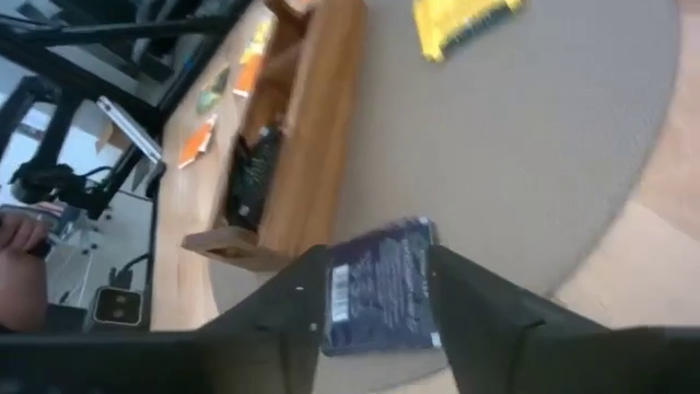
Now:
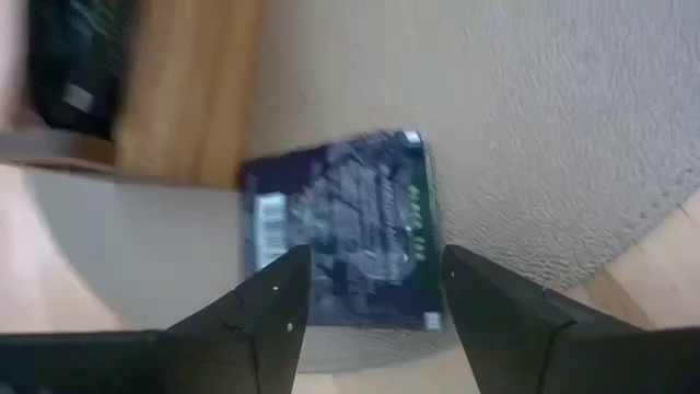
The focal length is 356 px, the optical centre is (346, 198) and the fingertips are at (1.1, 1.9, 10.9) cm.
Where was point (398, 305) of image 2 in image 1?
[413, 331]
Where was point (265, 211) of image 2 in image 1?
[337, 276]
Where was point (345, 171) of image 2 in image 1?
[383, 245]
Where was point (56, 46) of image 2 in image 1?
[237, 189]
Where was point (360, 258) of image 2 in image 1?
[390, 302]
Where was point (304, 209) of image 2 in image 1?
[359, 272]
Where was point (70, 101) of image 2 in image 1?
[240, 212]
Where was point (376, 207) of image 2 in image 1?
[400, 267]
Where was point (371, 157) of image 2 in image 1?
[399, 235]
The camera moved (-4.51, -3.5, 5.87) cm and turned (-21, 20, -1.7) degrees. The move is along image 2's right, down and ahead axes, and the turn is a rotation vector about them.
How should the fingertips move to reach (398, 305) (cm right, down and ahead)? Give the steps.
Same point in image 1: (413, 331)
Lens distortion: small
Without the rotation = (413, 331) rotated by (21, -20, 1.7) degrees = (284, 193)
Parallax in x = 284 - 398 = -114 px
Pixels from centre = 284 - 346 = -62 px
Depth = (focal length * move right - pixels from centre * move ahead) / parallax = (356 * (-4.51) - (-62) * 5.87) / (-114) = (-1605.56 - (-363.94)) / (-114) = -1241.62 / (-114) = 10.9 cm
Right of the camera = (x - centre x) * depth / focal length = (398 - 346) * 10.9 / 356 = 1.6 cm
Down from the camera = (y - centre y) * depth / focal length = (305 - 198) * 10.9 / 356 = 3.3 cm
From the fingertips = (right, down, depth) - fingertips = (1.6, 3.3, 10.9) - (1.1, 1.9, 10.9) = (0.5, 1.4, 0.0) cm
Between the fingers? maybe
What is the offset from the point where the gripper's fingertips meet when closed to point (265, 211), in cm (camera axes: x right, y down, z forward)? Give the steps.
Same point in image 1: (337, 276)
Lens distortion: small
Without the rotation = (337, 276) rotated by (21, -20, 1.7) degrees = (205, 141)
Parallax in y = 141 - 211 = -70 px
Pixels from centre = 141 - 198 = -57 px
Depth = (focal length * move down - pixels from centre * move ahead) / parallax = (356 * (-3.5) - (-57) * 5.87) / (-70) = (-1246 - (-334.59)) / (-70) = -911.41 / (-70) = 13.0 cm
Right of the camera = (x - centre x) * depth / focal length = (265 - 346) * 13.0 / 356 = -3.0 cm
Down from the camera = (y - centre y) * depth / focal length = (211 - 198) * 13.0 / 356 = 0.5 cm
From the fingertips = (right, down, depth) - fingertips = (-3.0, 0.5, 13.0) - (1.1, 1.9, 10.9) = (-4.1, -1.4, 2.1) cm
Between the fingers? no
